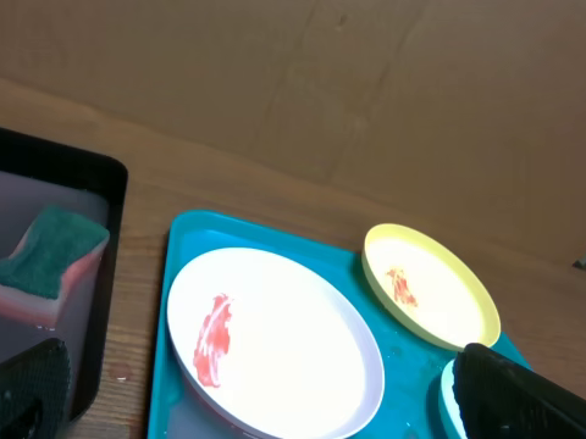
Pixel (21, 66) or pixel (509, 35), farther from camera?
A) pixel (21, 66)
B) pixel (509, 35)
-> B)
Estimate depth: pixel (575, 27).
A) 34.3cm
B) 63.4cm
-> B)
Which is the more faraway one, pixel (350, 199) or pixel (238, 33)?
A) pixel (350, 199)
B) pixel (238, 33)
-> A)
